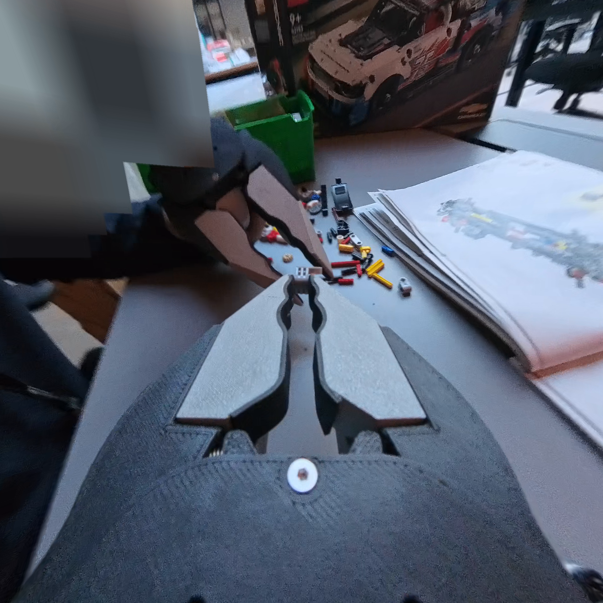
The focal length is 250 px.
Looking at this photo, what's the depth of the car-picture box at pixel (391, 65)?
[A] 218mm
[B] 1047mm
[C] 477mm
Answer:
[C]
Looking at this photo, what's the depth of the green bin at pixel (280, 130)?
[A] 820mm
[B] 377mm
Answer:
[B]
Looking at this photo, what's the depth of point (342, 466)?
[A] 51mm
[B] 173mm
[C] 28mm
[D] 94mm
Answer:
[A]
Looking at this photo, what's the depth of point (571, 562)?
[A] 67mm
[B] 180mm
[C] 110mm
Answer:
[C]
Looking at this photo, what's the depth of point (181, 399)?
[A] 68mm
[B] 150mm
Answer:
[A]
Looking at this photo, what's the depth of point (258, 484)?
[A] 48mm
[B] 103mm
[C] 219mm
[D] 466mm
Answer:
[A]
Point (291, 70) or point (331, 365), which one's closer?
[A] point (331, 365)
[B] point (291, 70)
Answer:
[A]
